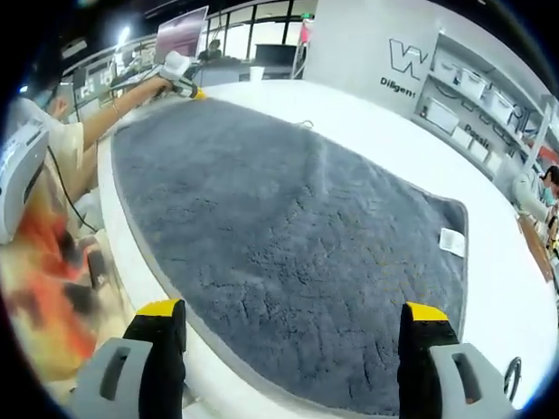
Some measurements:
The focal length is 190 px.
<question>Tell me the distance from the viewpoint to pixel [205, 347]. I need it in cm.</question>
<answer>10.0</answer>
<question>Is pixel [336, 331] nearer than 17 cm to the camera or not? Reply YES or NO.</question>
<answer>YES</answer>
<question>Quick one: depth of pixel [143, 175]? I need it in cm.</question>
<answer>21.1</answer>
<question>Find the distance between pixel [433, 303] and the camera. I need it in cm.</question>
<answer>12.5</answer>
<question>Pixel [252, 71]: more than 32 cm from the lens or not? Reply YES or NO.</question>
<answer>YES</answer>
